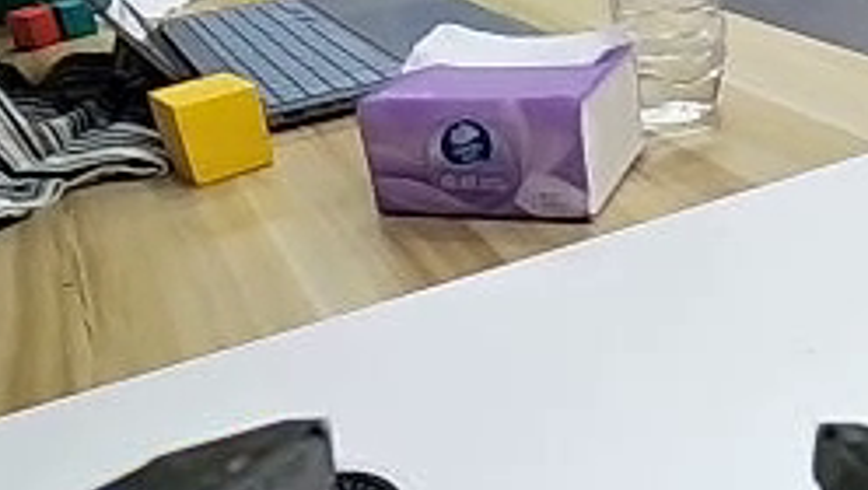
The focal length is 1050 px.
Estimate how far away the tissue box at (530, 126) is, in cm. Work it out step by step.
True size ≈ 13.7 cm
Edge pixels: (358, 121), (638, 130)
Size in pixels = √((638 − 358)² + (130 − 121)²) = 280 px
Depth = focal length × true size / size in pixels = 1050 × 13.7 / 280 = 51.4 cm
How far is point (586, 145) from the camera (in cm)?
48.3
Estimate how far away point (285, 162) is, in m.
0.585
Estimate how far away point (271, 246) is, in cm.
49.8
